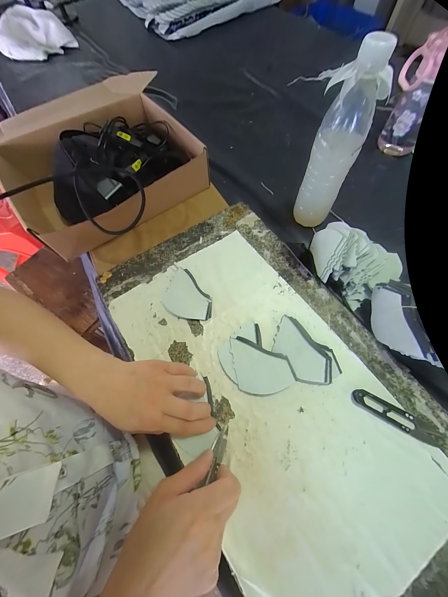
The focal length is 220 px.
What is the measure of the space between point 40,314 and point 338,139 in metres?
0.450

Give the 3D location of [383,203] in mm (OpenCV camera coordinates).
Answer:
(417, -250, 568)

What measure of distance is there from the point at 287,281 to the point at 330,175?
0.557ft

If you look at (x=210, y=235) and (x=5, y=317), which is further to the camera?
(x=210, y=235)

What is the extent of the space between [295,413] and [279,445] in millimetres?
42

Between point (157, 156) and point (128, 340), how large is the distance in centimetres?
37.3

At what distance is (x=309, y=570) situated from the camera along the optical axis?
0.217 m

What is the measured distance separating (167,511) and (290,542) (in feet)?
0.452

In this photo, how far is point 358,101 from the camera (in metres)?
0.262

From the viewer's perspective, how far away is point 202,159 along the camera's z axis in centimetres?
39.9

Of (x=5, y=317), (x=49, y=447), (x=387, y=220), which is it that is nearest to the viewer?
(x=49, y=447)

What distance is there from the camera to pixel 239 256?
1.206ft

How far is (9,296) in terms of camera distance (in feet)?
0.929

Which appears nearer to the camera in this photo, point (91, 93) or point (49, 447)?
point (49, 447)

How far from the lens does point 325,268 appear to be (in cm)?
33.3

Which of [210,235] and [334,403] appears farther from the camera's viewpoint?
[210,235]

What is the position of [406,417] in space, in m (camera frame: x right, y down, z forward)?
(0.222, 0.144, 0.264)

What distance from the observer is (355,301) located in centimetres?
34.2

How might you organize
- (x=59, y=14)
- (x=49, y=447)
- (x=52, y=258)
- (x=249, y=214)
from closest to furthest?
1. (x=49, y=447)
2. (x=249, y=214)
3. (x=52, y=258)
4. (x=59, y=14)

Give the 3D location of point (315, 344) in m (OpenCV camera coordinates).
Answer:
(0.127, 0.064, 0.302)

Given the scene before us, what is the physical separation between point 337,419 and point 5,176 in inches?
28.56

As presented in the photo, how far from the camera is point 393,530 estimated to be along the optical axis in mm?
225

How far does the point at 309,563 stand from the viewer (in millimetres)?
219
